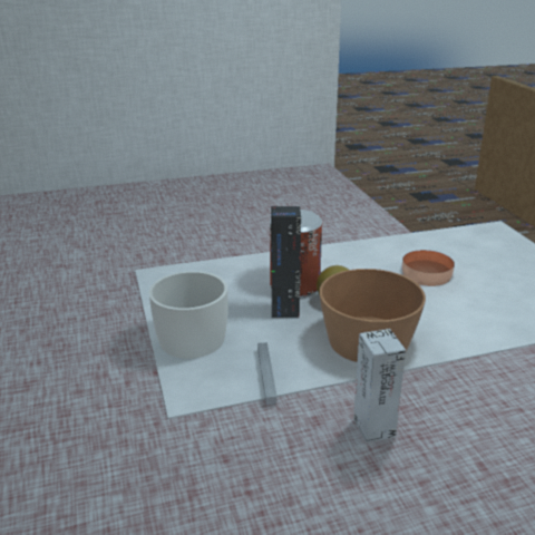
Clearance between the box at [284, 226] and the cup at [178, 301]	6 cm
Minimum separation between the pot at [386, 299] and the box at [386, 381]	7 cm
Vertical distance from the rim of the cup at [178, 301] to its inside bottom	7 cm
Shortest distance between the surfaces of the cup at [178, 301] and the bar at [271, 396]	4 cm
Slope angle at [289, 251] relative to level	90°
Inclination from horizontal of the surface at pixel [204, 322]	88°
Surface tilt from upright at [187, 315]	0°
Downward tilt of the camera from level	28°
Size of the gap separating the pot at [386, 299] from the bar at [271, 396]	8 cm
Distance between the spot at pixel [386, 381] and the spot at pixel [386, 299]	23 cm
